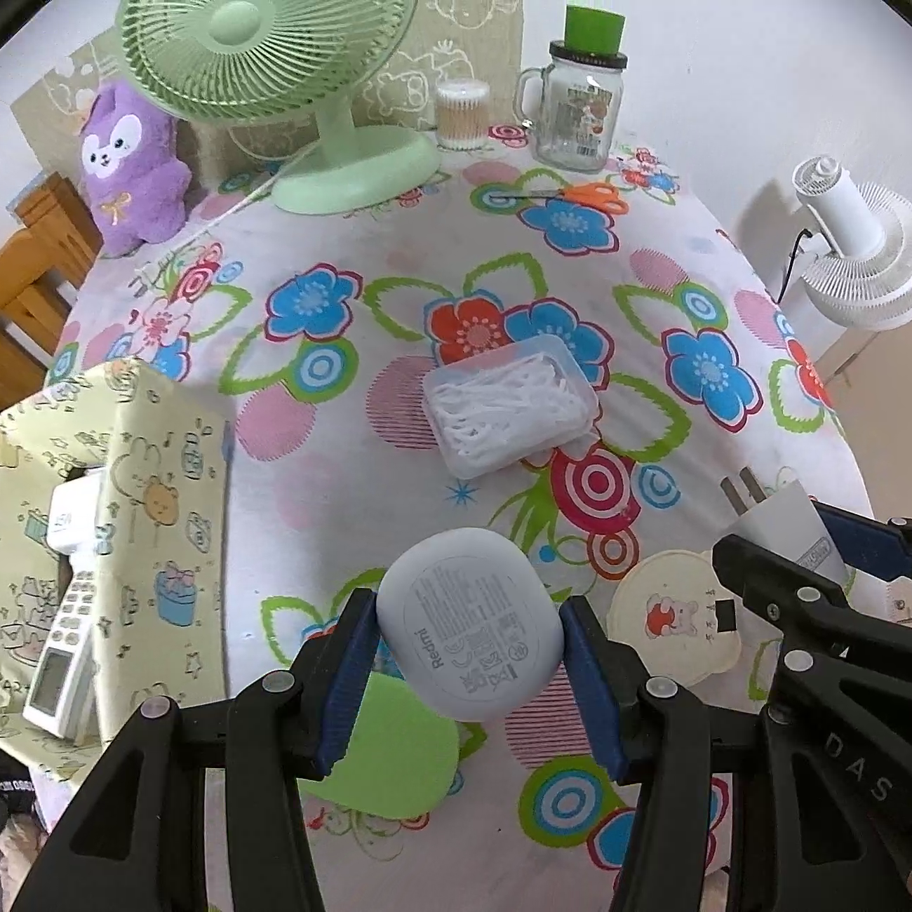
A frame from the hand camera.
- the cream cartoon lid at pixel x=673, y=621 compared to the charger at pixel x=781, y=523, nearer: The charger.
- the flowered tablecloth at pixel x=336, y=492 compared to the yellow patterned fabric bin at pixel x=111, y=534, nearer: The yellow patterned fabric bin.
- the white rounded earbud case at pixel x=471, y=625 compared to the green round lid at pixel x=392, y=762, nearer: The white rounded earbud case.
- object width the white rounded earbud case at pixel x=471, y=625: 1.7 in.
